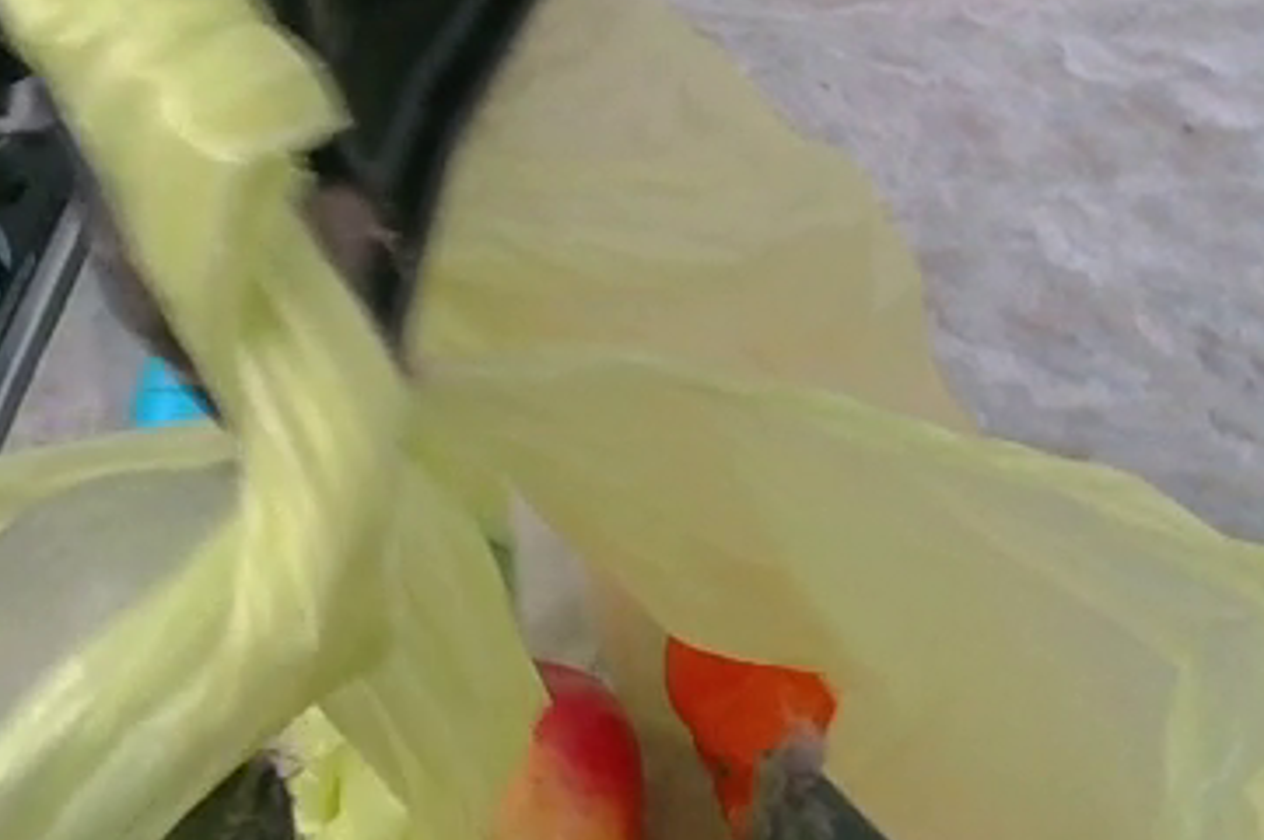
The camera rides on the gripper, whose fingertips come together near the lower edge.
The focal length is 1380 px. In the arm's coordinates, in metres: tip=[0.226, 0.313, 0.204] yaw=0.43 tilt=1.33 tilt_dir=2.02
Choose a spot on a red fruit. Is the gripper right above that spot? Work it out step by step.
Red fruit: at (568, 817)
Spot straight below the gripper: below the image
Error right in the image ~ -0.002 m
Error up in the image ~ 0.084 m
Image right, in the arm's axes = (cos(yaw), sin(yaw)) = (cos(0.43), sin(0.43)) = (0.909, 0.417)
Image up, in the arm's axes = (-sin(yaw), cos(yaw)) = (-0.417, 0.909)
Move = error right * image right + error up * image up = -0.002 * (0.909, 0.417) + 0.084 * (-0.417, 0.909) = (-0.037, 0.076) m
Target = tip + move = (0.226, 0.313) + (-0.037, 0.076) = (0.189, 0.389) m
Length of the move = sqrt((-0.037)**2 + 0.076**2) = 0.085 m
Lined up (within 0.02 m)? 0.085 >= 0.02, so no
